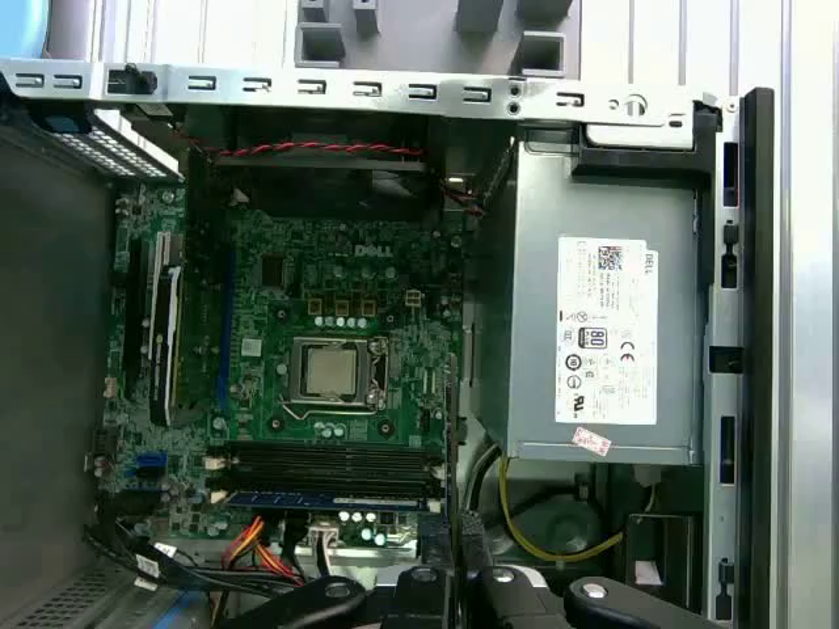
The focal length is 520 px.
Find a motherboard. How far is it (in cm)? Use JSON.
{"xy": [283, 347], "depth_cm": 35.6}
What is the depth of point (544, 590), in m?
0.10
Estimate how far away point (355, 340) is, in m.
0.35
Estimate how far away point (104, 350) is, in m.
0.35
